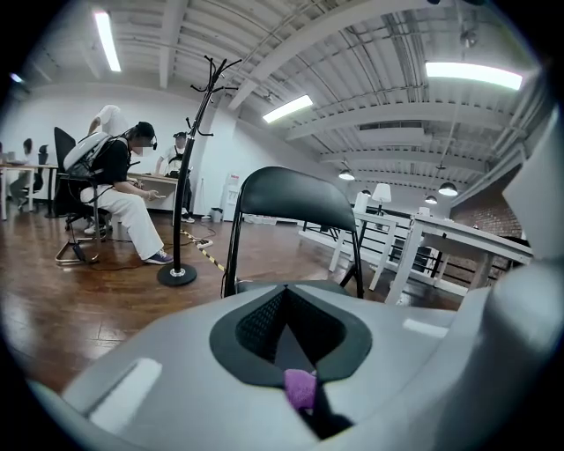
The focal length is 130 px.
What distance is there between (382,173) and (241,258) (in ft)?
18.063

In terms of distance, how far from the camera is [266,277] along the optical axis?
112.2 cm

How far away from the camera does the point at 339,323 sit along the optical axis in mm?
56

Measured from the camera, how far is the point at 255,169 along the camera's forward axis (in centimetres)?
329.3

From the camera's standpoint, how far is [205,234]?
1792 millimetres

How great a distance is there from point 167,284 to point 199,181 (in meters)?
2.365

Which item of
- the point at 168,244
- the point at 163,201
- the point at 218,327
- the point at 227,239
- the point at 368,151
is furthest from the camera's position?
the point at 368,151

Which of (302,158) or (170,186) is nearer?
(170,186)

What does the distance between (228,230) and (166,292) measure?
1.729 m

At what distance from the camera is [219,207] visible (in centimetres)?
287.5

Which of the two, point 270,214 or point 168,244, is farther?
point 168,244

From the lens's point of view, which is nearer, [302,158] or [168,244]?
[168,244]

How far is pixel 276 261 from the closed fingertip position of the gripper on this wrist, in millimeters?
1463

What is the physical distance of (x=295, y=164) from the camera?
4.020 meters

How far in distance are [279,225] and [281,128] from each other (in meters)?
2.905

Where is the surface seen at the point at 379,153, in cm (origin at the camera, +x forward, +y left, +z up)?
(320.3, -289.7, 204.9)

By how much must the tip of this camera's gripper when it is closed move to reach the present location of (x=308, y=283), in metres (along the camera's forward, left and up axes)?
(0.331, -0.085, -0.163)

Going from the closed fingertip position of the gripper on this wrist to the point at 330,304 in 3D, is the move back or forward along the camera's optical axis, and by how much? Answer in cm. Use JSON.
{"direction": "back", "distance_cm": 3.7}

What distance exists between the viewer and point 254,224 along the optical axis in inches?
132.39

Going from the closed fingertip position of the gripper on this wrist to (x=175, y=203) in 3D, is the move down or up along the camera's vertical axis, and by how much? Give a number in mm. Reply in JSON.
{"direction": "up", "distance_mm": 177}

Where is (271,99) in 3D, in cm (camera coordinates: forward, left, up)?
(225.0, 22.6, 265.0)

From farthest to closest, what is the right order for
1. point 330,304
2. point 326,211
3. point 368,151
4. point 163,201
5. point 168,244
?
point 368,151
point 163,201
point 168,244
point 326,211
point 330,304

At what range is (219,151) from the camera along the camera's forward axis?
2540 millimetres

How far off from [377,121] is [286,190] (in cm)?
285.5

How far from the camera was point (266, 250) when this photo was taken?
1772 millimetres

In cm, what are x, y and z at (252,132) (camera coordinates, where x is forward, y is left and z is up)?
(296.9, 75.9, 227.9)

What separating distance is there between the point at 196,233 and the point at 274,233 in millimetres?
1533
